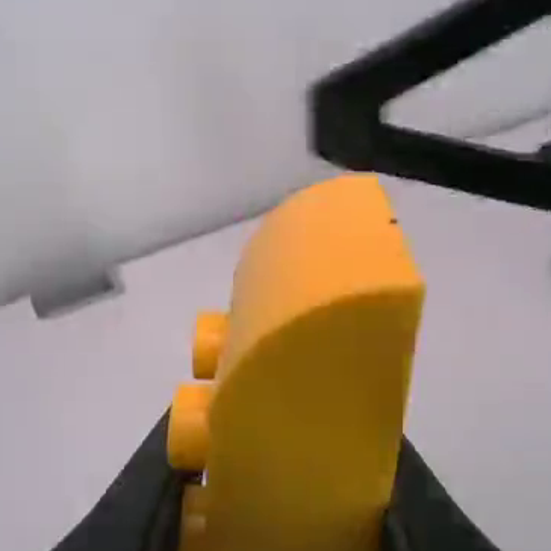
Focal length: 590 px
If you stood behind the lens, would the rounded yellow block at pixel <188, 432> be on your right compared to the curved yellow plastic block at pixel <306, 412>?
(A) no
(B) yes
A
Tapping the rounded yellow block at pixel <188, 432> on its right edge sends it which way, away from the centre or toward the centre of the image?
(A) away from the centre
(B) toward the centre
A
